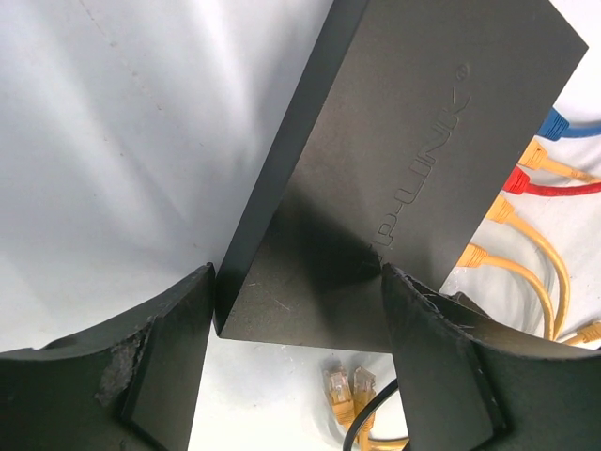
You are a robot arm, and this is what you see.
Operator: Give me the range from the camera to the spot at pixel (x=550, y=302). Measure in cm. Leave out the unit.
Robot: 26
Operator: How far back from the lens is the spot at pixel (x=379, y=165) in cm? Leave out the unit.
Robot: 13
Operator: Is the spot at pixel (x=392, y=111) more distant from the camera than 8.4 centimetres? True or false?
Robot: true
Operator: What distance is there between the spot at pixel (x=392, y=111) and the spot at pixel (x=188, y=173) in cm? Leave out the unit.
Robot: 7
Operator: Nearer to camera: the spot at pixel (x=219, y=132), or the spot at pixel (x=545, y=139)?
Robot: spot at pixel (x=219, y=132)
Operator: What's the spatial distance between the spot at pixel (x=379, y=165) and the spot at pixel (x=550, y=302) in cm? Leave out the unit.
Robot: 22
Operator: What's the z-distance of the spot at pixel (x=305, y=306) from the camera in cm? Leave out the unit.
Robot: 14
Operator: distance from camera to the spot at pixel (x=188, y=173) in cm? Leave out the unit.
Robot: 13
